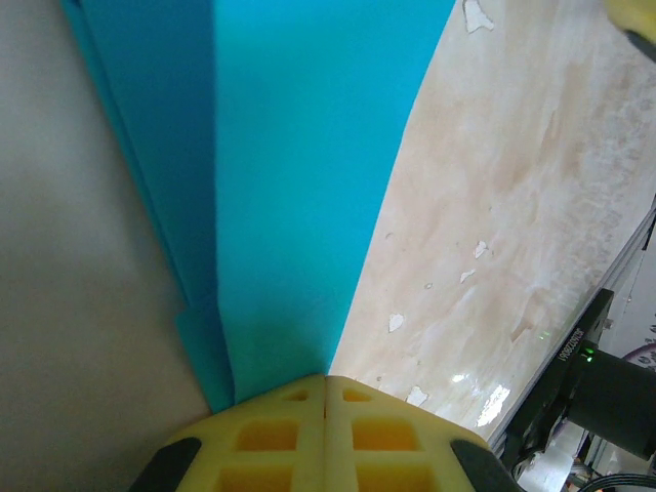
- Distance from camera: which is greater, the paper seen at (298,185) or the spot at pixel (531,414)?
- the spot at pixel (531,414)
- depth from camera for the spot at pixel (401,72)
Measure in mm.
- roughly 78 millimeters
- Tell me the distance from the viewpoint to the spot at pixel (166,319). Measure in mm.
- roughly 61 millimeters
